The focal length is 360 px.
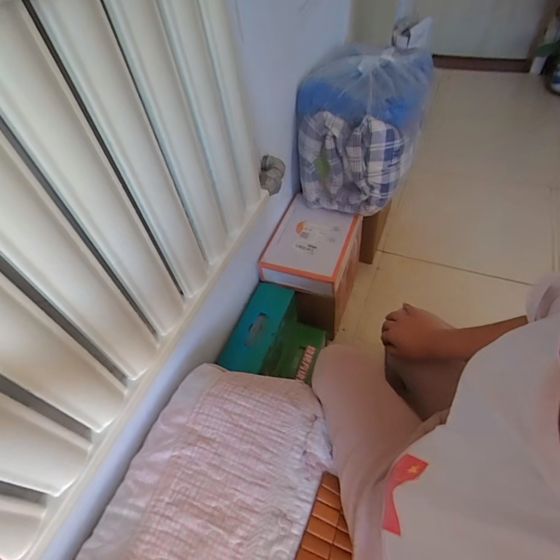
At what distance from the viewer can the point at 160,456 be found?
62.4cm

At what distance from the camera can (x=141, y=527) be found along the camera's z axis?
559 millimetres

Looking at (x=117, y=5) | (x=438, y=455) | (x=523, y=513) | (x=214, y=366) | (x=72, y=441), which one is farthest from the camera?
(x=214, y=366)

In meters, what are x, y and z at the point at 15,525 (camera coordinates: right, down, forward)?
(-0.309, 0.286, 0.417)

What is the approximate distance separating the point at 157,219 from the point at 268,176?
38.7cm

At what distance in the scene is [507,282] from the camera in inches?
51.20

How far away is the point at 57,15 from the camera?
13.21 inches

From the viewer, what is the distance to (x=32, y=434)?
0.411 metres

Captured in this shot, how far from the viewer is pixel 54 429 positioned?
439mm

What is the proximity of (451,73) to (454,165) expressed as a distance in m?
0.713

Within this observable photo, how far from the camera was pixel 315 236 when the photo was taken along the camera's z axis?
106.4cm

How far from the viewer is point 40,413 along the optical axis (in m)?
0.418

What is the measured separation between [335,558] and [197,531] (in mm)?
212

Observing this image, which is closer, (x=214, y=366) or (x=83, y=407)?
(x=83, y=407)

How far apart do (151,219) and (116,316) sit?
5.88 inches

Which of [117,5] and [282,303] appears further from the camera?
[282,303]

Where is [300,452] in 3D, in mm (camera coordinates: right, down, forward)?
(36, 298, 616)

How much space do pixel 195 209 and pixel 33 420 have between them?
1.260 feet

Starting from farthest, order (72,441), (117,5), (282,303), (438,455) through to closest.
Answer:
1. (282,303)
2. (72,441)
3. (117,5)
4. (438,455)

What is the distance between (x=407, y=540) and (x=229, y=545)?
398mm

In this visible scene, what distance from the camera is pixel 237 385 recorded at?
0.702m

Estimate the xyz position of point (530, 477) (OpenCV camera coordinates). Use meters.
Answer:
(0.147, 0.116, 0.208)

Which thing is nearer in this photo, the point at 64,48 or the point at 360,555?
the point at 64,48
